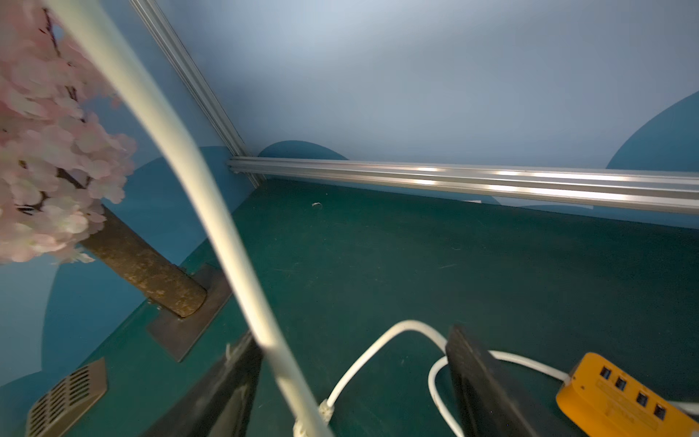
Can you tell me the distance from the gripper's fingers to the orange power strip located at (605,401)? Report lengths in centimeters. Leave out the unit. 24.3
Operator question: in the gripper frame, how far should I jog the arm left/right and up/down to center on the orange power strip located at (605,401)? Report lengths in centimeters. 20.1 right and 12.8 down
